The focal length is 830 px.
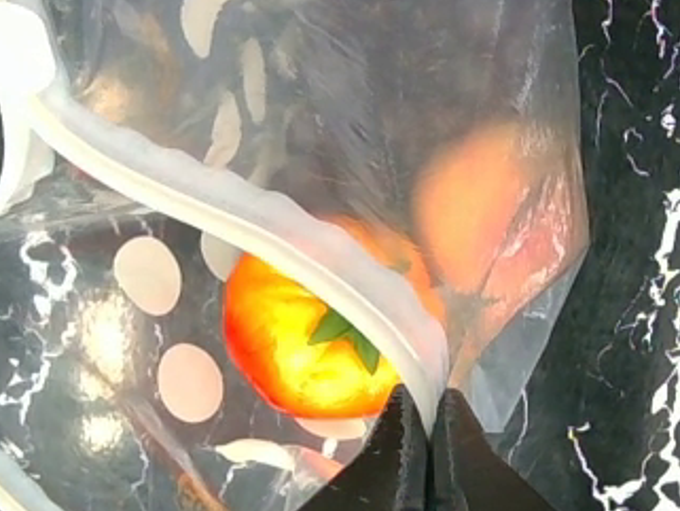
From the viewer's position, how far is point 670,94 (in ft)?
1.17

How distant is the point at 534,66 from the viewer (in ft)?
1.17

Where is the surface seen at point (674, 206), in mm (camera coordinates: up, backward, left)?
(23, -369, -154)

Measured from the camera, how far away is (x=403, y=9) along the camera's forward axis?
1.160 ft

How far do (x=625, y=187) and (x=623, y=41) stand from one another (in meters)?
0.06

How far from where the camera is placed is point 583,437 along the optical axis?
1.314ft

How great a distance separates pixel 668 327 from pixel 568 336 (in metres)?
0.05

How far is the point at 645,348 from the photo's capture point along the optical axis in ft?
1.27

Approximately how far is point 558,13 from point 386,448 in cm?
28.6

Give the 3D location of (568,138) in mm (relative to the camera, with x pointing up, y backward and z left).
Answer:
(52, -364, -102)

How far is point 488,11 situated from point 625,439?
0.22 meters

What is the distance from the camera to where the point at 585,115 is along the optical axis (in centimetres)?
36.3

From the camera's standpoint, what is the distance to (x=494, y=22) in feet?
1.16

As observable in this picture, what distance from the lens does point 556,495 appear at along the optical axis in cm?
40.9
